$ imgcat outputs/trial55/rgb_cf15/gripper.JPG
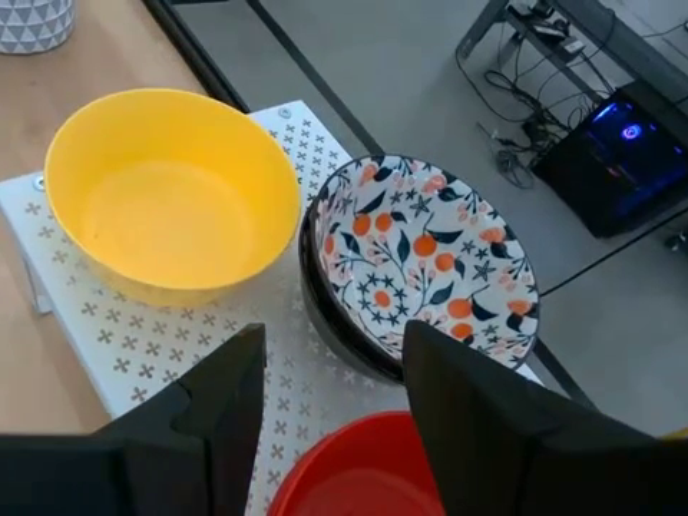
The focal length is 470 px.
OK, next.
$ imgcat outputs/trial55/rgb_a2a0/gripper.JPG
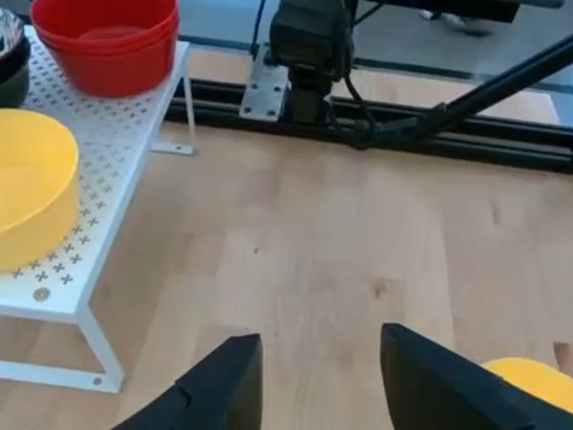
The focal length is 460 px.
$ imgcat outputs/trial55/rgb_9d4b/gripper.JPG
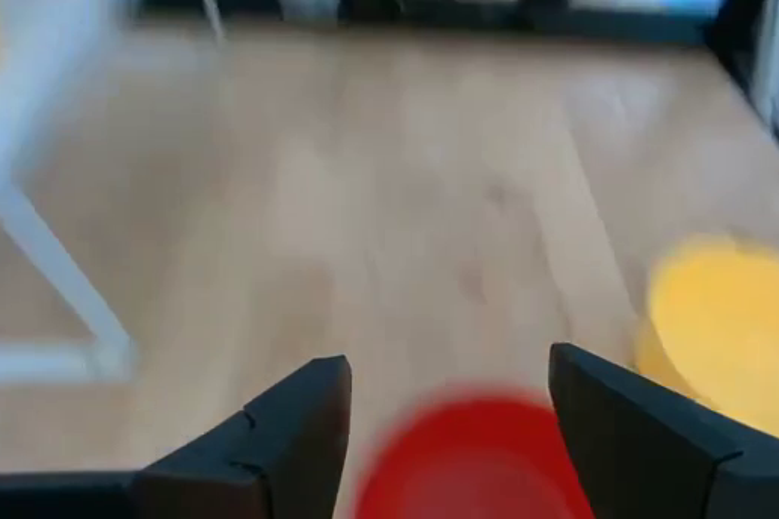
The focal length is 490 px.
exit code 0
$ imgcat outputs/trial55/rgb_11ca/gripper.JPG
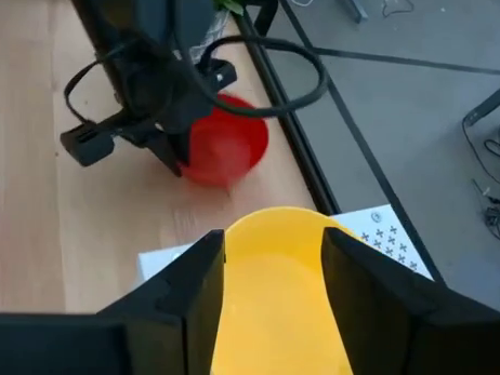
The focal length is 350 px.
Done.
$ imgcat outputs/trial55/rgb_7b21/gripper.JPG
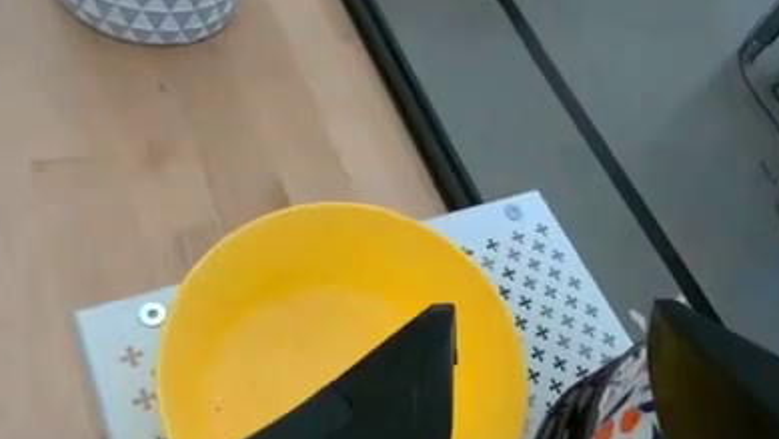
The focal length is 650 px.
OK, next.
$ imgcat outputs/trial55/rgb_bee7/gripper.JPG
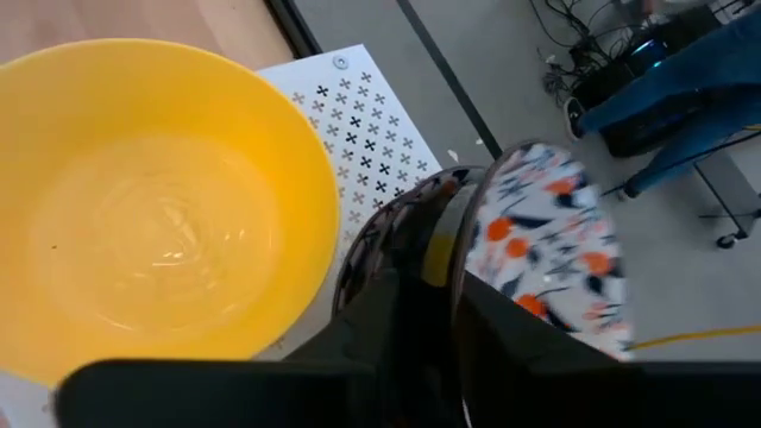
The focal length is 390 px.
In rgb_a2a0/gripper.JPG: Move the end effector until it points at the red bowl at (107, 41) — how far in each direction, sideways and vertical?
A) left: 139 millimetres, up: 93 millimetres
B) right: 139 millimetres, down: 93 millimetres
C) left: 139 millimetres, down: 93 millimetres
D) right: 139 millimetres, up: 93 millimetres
A
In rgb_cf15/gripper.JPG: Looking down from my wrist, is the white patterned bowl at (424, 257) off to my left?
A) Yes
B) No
B
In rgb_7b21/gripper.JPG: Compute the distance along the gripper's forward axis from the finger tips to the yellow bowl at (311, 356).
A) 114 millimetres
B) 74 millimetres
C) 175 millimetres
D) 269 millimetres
A
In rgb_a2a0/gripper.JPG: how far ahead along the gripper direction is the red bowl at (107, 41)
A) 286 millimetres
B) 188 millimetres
A
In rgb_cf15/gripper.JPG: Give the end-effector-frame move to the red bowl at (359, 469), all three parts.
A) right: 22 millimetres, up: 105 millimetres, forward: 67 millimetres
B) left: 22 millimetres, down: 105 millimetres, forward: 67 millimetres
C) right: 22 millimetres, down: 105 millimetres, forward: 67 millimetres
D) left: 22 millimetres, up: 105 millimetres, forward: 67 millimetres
C
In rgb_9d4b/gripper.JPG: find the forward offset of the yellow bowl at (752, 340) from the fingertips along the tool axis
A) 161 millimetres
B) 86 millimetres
A
